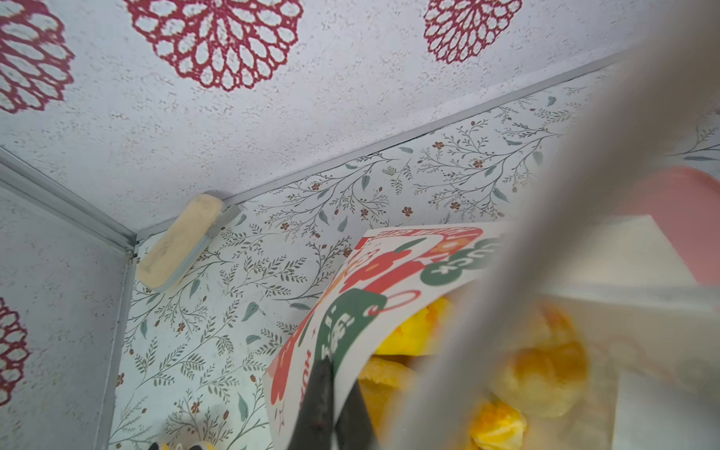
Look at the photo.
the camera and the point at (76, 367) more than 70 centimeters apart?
no
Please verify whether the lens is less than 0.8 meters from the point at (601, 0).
yes
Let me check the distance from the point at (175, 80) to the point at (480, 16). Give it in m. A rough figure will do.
0.48 meters
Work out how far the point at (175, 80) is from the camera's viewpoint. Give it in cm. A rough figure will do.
35 centimeters
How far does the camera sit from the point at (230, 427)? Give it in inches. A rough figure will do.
13 inches
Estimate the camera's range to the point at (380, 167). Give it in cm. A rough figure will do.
50 centimeters
